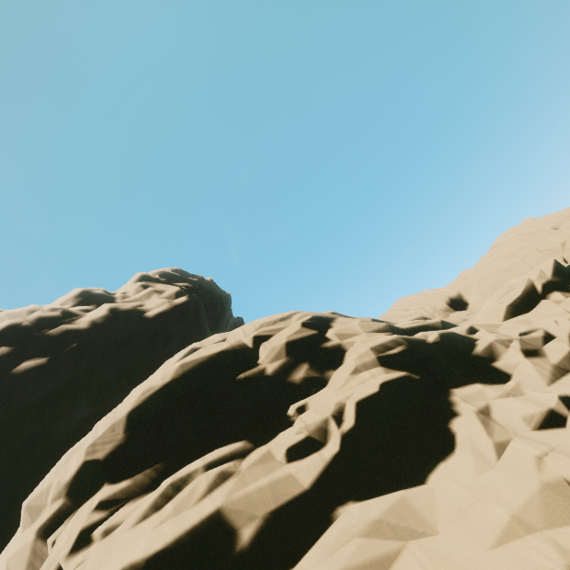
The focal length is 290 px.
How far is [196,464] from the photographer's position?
942 cm

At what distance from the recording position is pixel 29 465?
2027 centimetres

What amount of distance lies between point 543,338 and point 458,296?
18803 millimetres

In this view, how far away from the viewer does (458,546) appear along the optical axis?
21.9 feet

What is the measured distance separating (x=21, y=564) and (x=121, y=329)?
21276 mm

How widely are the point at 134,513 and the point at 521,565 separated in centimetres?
955

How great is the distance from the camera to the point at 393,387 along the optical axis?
10.9 metres

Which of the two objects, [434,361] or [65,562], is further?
[434,361]

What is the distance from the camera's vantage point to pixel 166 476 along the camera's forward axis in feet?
32.3

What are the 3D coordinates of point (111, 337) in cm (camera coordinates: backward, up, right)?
(-2776, -506, -1641)

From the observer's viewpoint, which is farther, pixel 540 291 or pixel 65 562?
pixel 540 291

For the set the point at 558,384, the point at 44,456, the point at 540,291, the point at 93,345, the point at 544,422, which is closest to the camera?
the point at 544,422

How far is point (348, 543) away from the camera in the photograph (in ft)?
23.8

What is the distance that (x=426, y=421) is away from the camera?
400 inches

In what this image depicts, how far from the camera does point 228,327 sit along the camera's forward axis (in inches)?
2312

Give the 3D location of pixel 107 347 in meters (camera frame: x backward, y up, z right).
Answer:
(-26.49, -5.66, -16.08)

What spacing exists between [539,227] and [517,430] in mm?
22158

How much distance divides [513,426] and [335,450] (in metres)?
5.53

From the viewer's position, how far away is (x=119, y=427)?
35.6 feet

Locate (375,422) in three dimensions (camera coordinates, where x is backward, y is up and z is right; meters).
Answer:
(-10.09, -4.74, 3.09)

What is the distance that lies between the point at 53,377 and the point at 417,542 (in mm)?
26862

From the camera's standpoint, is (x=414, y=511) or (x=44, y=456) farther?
(x=44, y=456)

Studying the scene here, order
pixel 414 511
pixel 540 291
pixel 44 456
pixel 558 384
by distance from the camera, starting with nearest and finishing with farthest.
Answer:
pixel 414 511
pixel 558 384
pixel 540 291
pixel 44 456
